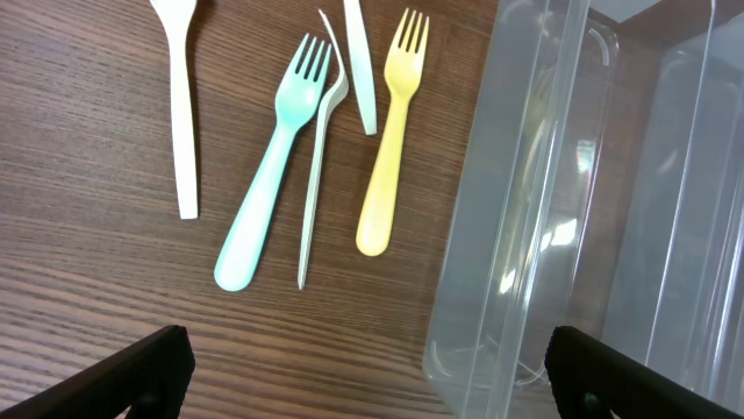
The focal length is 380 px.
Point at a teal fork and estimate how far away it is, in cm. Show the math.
Location: (300, 87)
Endpoints: (230, 290), (313, 53)
Apparent span = √((313 - 230)² + (290 - 53)²) = 251 px
Physical span ≈ 15.4 cm
Depth = focal length × physical span / apparent span = 380 × 15.4 / 251 = 23.3 cm
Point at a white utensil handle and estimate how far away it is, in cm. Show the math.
Location: (181, 118)
Endpoints: (176, 40), (189, 218)
Apparent span = √((189 - 176)² + (218 - 40)²) = 178 px
Physical span ≈ 10.1 cm
Depth = focal length × physical span / apparent span = 380 × 10.1 / 178 = 21.6 cm
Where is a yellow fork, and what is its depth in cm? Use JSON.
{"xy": [403, 68], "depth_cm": 24.9}
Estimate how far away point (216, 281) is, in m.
0.22
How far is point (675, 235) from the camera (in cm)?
32.1
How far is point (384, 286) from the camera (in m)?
0.25
